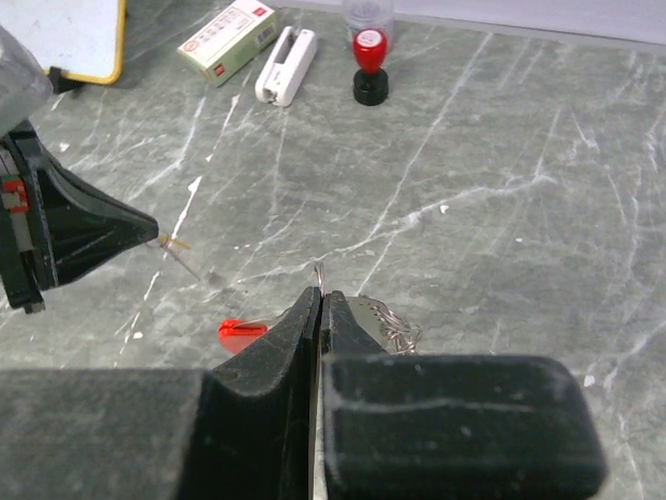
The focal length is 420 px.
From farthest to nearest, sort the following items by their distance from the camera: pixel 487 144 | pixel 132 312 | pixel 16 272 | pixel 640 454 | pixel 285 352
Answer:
pixel 487 144 → pixel 132 312 → pixel 640 454 → pixel 16 272 → pixel 285 352

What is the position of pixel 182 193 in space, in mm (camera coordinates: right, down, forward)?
(-160, -61, 451)

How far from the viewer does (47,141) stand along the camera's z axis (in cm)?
49.7

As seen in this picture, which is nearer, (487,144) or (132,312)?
(132,312)

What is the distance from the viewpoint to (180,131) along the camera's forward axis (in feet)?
1.591

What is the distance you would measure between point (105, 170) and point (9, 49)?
12.87 inches

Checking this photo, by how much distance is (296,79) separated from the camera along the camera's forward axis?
1.566 feet

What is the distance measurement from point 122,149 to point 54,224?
26.2 cm

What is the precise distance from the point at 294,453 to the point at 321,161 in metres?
0.406

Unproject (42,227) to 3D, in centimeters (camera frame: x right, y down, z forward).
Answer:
(-16.0, -1.2, 23.2)

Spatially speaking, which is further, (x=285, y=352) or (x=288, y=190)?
(x=288, y=190)

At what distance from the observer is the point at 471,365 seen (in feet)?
0.112

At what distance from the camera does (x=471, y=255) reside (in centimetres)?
39.4

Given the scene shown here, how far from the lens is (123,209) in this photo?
0.293 meters

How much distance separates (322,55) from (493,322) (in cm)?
36.8

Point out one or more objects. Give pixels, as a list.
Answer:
- red tag [242,333]
- keyring [389,331]

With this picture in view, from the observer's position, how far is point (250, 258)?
1.356 ft

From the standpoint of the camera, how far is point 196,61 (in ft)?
1.576
